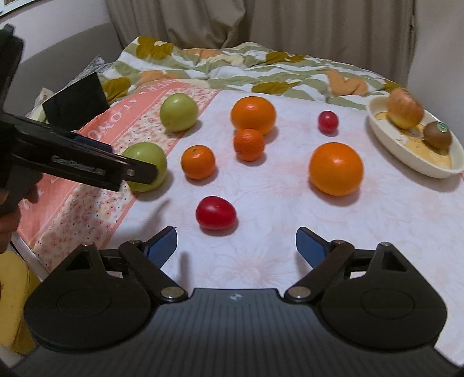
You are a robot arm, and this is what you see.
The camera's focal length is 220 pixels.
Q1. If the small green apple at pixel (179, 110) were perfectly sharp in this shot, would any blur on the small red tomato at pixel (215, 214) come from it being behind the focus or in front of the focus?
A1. in front of the focus

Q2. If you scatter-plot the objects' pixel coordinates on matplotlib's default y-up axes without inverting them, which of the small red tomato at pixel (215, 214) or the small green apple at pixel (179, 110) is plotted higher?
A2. the small red tomato

